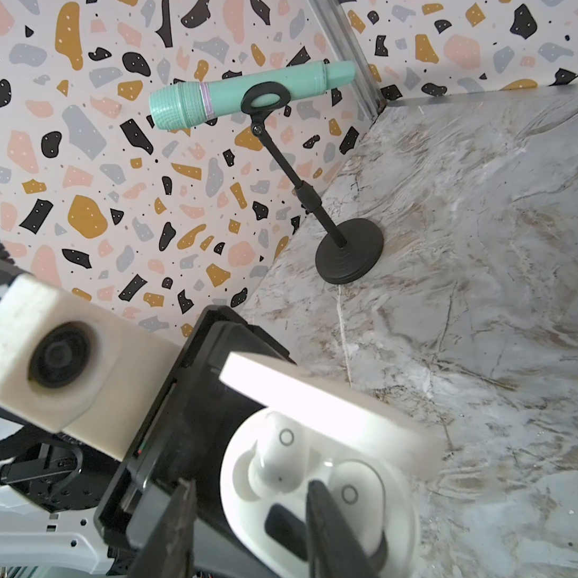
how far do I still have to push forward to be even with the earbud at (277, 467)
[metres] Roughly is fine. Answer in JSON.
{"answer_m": 0.01}
